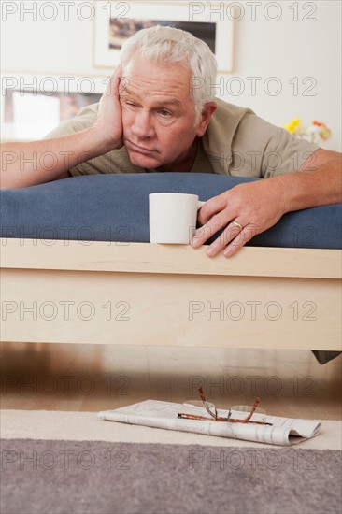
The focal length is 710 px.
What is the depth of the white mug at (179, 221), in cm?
131.3
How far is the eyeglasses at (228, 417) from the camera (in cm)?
130.1
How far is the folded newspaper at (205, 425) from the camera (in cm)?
122.6
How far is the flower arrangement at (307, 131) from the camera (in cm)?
434.8
